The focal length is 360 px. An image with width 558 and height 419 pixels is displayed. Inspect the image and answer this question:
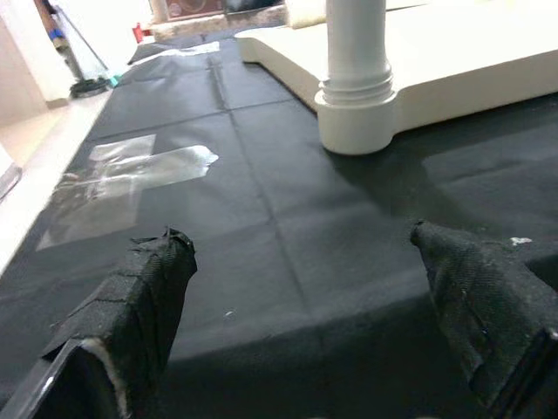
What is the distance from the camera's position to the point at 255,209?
228mm

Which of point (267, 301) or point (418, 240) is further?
point (267, 301)

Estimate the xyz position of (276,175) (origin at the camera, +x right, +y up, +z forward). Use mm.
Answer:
(-3, 26, 259)

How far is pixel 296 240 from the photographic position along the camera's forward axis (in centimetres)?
19.7

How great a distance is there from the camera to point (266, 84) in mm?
449

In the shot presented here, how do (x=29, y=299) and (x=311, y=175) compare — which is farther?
(x=311, y=175)

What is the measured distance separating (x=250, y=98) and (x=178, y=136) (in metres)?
0.110

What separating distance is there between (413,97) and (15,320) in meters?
0.274

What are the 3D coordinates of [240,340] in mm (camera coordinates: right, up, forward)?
(-18, -57, 156)

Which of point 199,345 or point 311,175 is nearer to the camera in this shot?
point 199,345

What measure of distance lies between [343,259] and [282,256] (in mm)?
32

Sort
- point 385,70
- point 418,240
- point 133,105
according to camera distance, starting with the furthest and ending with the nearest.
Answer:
point 133,105 → point 385,70 → point 418,240

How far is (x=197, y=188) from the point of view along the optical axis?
26.1 cm

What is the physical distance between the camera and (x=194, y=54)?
24.88 inches

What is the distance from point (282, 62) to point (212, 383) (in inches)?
13.80

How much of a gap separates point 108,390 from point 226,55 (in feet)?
2.059

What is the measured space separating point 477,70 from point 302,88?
162 mm

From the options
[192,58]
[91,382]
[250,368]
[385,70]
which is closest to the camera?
[91,382]

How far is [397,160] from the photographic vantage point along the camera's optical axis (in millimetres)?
249

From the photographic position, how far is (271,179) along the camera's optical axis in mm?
257

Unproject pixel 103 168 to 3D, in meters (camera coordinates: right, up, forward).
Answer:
(-0.153, 0.037, 0.306)

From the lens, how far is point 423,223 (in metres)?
0.101

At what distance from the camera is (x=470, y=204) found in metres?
0.197
